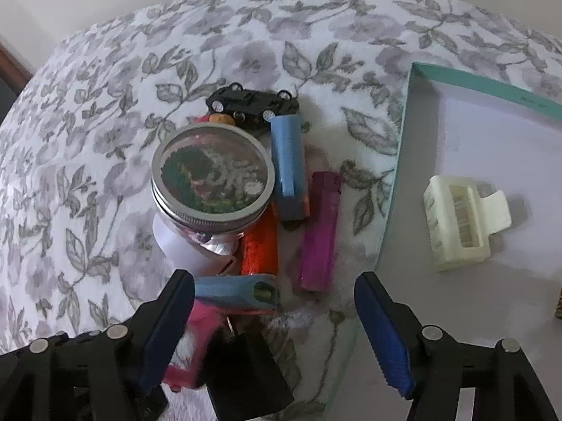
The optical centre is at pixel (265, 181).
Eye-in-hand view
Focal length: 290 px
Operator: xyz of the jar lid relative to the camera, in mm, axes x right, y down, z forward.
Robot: (-32, -11, 154)
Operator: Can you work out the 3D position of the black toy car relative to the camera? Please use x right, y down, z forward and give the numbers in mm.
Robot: (-15, -69, 216)
